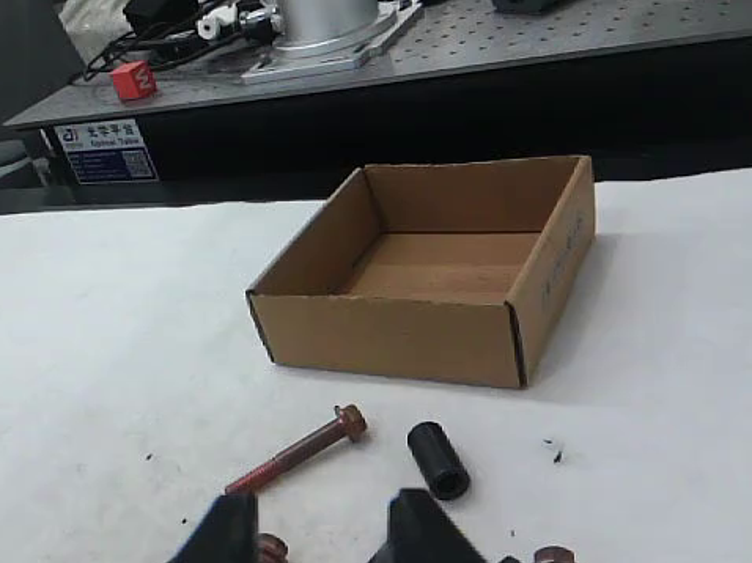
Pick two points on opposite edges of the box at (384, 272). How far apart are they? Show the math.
True size ≈ 17.4 cm
Edges: (265, 272), (576, 272)
Size in pixels = 576 - 265 = 311 px
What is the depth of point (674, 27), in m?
0.56
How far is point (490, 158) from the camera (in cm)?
64.5
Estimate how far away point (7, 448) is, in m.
0.45
